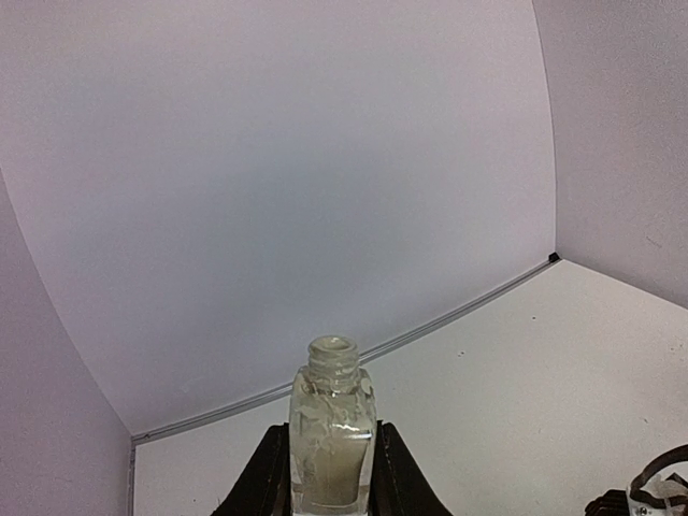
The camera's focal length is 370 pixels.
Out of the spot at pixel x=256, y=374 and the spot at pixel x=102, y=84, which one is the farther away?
spot at pixel x=256, y=374

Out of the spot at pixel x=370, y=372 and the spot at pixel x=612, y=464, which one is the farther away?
spot at pixel x=370, y=372

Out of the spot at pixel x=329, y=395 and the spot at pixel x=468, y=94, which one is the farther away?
spot at pixel x=468, y=94

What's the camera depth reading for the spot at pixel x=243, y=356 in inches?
26

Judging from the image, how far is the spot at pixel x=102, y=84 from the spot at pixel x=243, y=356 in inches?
21

